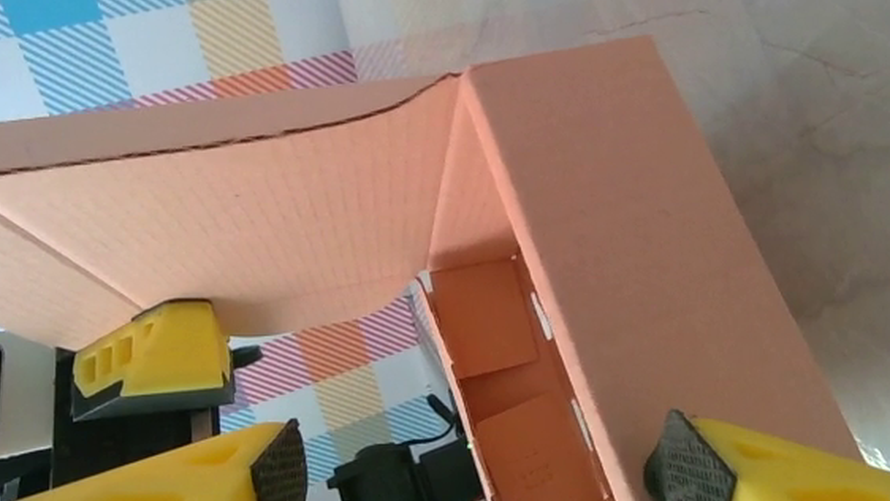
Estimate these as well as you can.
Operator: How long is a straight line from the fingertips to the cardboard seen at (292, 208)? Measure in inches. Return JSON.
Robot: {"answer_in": 3}
